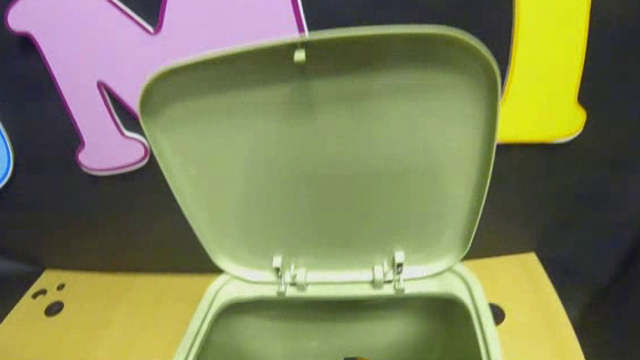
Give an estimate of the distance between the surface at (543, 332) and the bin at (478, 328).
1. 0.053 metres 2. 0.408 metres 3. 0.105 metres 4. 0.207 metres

2. 0.408 metres

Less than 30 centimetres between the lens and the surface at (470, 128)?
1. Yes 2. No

1. Yes

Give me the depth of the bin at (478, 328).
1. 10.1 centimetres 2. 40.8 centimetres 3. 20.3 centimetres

3. 20.3 centimetres

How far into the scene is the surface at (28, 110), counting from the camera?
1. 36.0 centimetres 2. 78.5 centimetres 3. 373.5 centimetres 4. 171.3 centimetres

1. 36.0 centimetres

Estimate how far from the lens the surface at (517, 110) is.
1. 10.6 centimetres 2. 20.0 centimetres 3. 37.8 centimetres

3. 37.8 centimetres

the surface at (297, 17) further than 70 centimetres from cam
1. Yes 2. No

2. No

